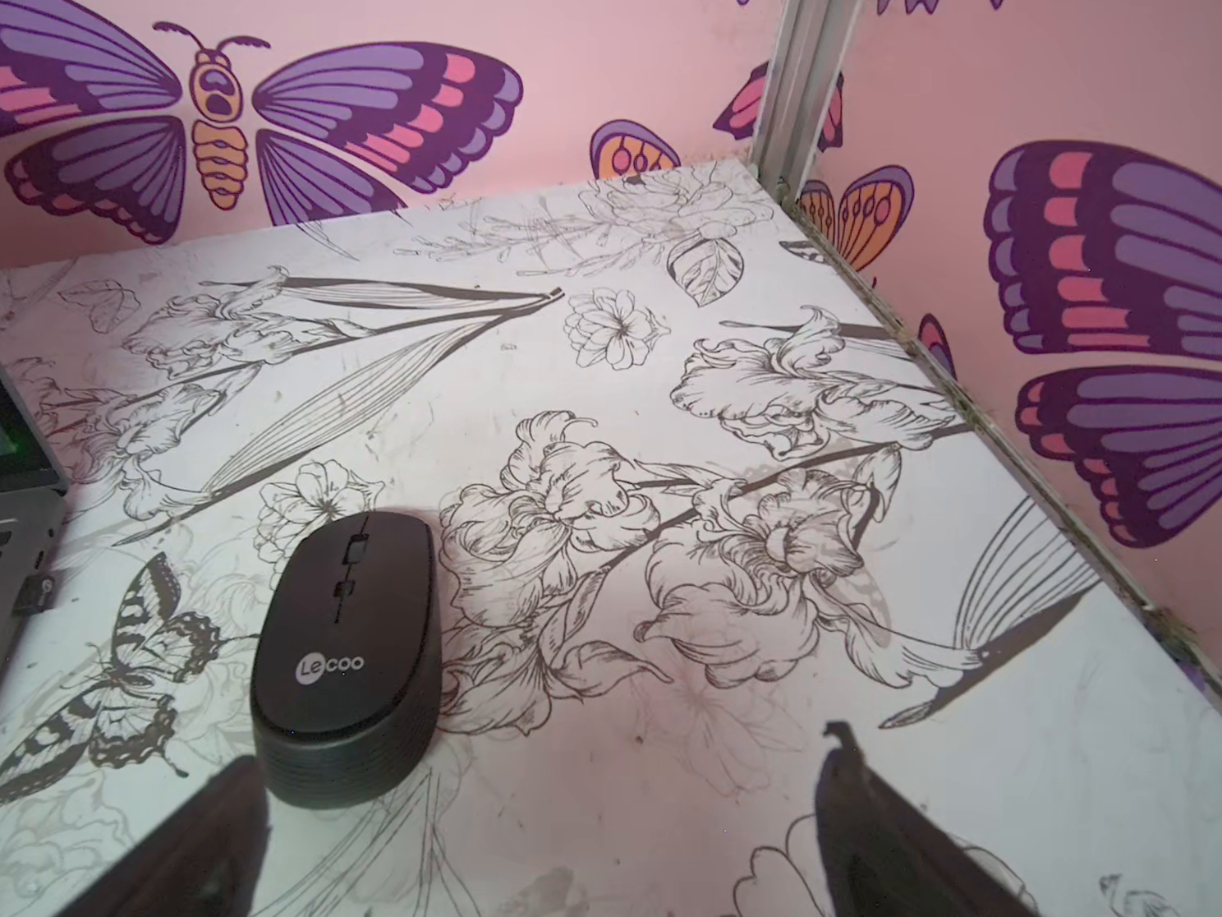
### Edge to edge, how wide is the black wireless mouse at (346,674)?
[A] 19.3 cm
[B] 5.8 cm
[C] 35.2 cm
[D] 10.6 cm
B

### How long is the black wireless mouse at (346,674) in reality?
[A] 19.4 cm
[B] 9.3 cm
B

